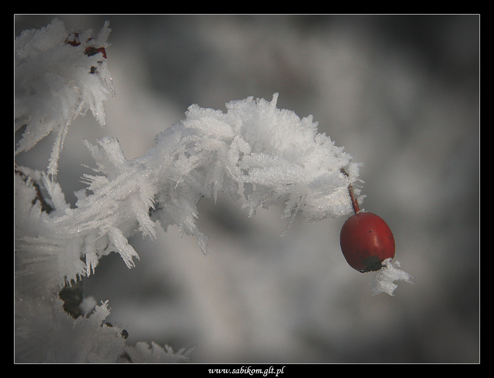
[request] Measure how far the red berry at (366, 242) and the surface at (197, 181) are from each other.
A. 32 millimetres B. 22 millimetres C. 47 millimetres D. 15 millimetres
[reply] A.
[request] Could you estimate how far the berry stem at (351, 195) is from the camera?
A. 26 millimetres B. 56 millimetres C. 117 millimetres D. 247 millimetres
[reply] B.
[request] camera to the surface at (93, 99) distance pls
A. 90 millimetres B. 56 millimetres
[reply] B.
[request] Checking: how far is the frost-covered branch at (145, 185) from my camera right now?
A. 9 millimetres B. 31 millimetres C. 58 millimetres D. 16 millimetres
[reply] C.
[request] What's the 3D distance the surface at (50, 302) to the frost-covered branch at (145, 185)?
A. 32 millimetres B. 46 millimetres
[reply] A.
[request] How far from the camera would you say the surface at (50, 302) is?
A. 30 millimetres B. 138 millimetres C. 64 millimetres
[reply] C.
